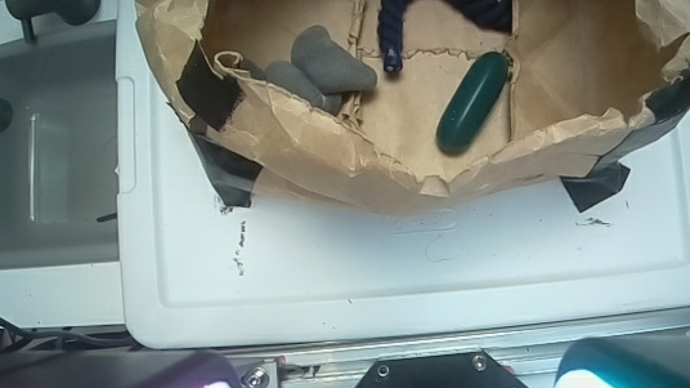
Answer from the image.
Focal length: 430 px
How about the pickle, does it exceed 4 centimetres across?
Nope.
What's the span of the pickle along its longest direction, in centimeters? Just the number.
7.5
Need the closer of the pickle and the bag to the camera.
bag
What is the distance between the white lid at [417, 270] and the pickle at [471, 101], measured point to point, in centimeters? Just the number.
11.4
